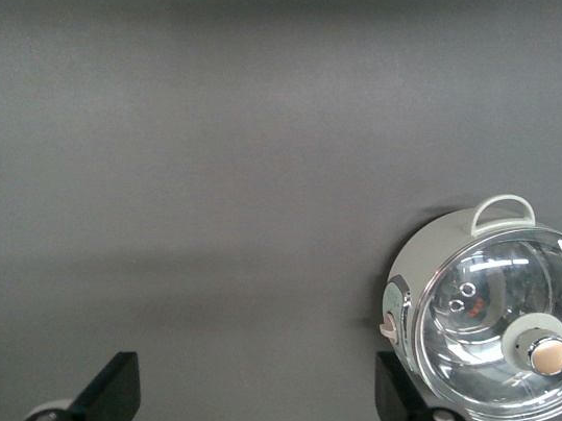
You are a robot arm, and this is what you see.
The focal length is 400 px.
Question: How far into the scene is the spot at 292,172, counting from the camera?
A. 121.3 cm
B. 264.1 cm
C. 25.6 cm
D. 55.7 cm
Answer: D. 55.7 cm

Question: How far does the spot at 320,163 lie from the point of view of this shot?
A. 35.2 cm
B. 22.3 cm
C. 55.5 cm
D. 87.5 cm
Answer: C. 55.5 cm

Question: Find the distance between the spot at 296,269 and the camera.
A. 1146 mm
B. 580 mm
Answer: B. 580 mm

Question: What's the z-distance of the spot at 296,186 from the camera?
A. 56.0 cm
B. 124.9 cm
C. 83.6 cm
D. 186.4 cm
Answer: A. 56.0 cm

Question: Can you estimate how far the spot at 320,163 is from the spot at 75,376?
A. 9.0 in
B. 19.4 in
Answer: B. 19.4 in

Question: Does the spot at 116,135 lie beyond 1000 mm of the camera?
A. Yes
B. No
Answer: B. No

